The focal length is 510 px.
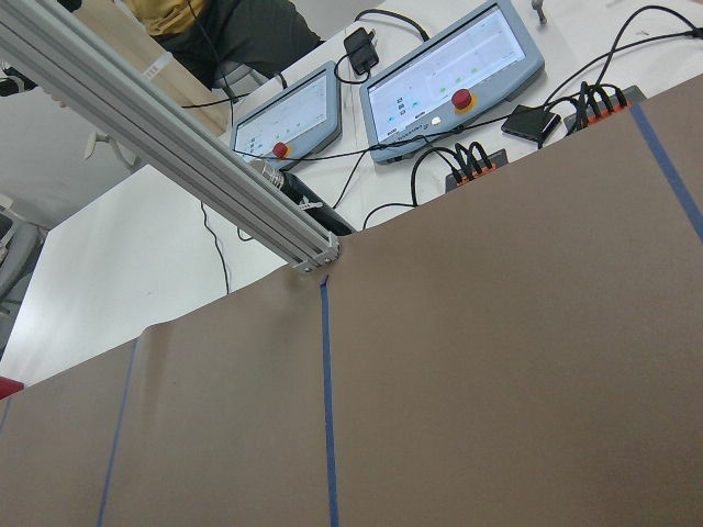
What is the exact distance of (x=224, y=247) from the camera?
40.55 inches

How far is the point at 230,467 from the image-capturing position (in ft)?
2.012

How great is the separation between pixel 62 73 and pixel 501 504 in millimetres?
517

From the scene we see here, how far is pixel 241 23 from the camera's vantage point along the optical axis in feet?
4.515

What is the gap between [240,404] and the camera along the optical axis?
0.651 meters

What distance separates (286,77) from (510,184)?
79.3 centimetres

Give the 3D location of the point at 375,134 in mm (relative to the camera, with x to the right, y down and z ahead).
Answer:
(38, -219, 871)

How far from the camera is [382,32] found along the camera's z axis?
3.487 ft

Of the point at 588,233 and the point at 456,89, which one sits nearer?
the point at 588,233

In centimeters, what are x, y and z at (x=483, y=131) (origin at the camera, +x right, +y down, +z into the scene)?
(19.7, -19.7, 76.5)

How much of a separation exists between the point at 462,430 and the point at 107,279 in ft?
3.525

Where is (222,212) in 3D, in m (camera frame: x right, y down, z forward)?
(-0.148, -0.056, 0.576)

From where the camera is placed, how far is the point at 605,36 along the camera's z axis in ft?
2.362

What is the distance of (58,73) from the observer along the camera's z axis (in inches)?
16.77

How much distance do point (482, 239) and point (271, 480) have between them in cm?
35.6

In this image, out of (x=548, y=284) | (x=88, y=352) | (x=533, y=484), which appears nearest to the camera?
(x=533, y=484)

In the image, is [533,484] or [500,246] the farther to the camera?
[500,246]

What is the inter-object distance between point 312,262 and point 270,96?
67.3 centimetres

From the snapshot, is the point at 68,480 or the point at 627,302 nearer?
the point at 627,302

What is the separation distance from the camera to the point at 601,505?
0.383 m

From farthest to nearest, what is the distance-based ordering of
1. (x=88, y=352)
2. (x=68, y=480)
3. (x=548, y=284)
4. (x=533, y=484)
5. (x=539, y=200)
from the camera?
(x=88, y=352) → (x=68, y=480) → (x=539, y=200) → (x=548, y=284) → (x=533, y=484)

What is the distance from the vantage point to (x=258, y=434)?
0.611 meters
